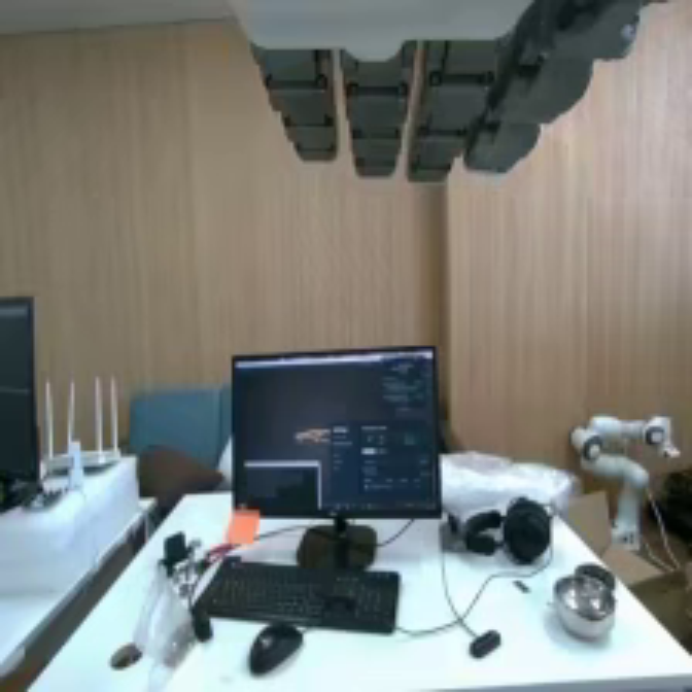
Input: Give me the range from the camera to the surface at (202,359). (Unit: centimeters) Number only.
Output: 276.8
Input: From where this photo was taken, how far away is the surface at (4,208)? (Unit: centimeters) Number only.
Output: 271.9
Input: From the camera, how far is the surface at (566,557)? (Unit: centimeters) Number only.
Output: 103.0
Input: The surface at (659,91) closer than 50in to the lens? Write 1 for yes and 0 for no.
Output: 0
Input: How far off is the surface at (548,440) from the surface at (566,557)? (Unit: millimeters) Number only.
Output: 1770
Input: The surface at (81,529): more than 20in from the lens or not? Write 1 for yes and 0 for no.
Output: 1
